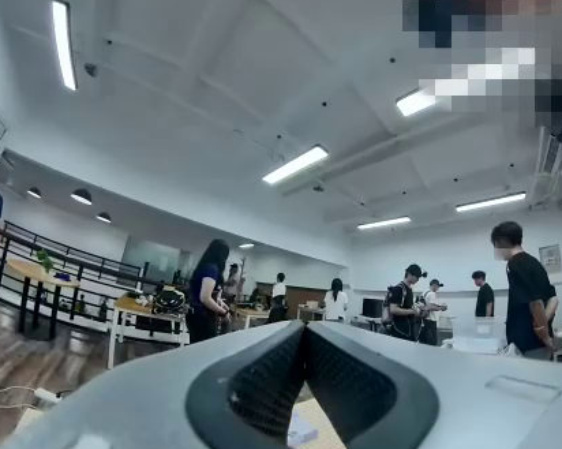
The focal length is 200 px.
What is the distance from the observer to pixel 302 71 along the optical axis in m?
2.183

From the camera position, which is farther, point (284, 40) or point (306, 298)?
point (306, 298)

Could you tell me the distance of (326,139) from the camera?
3164 mm

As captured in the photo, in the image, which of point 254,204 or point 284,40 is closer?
point 284,40

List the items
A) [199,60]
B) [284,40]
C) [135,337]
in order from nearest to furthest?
1. [284,40]
2. [199,60]
3. [135,337]

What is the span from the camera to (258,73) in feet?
7.568

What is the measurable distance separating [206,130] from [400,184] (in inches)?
151.92

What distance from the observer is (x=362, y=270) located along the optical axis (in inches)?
211.00

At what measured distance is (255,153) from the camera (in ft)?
12.654

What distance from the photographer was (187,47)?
6.627ft

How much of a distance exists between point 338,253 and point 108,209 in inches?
282.44

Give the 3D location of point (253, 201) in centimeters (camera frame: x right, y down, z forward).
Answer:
(-59.5, -49.2, 433.3)

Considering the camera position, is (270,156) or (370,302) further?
(370,302)

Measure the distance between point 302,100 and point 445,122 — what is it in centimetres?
204.1

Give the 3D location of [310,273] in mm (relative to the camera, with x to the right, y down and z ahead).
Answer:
(908, 1550, 6313)

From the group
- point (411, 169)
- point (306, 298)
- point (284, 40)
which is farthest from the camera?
point (306, 298)

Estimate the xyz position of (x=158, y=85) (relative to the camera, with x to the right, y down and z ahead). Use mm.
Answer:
(-1945, -2137, 2610)

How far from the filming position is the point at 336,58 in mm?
1910

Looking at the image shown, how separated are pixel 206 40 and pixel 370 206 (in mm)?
4490

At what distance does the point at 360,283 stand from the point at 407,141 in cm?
393.5

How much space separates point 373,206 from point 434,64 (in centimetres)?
338.4

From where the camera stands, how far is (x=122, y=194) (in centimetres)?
289.6

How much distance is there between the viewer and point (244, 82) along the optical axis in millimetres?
2468
